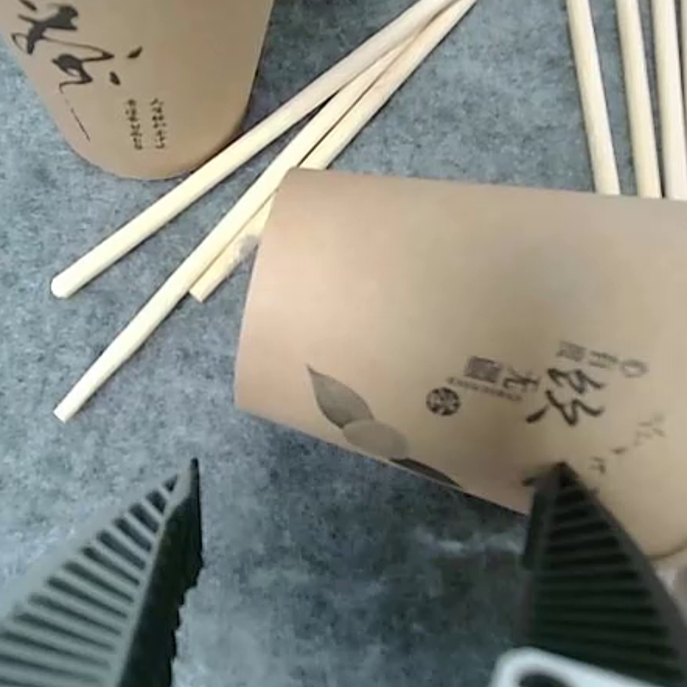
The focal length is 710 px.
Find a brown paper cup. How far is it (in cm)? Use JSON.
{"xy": [479, 336], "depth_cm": 10.4}
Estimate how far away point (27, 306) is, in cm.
16.5
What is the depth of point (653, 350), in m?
0.097
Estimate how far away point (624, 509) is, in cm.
10.1
